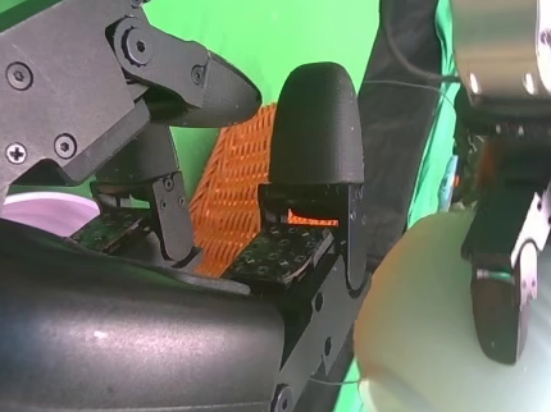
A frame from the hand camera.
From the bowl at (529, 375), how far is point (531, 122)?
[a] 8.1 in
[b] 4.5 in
b
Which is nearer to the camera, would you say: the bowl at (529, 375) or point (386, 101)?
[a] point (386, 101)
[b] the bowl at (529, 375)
b
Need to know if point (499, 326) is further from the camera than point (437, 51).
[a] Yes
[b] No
b
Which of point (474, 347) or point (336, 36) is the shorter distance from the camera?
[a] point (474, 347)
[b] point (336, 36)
a
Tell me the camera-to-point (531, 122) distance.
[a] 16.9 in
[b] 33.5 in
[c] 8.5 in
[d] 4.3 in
c
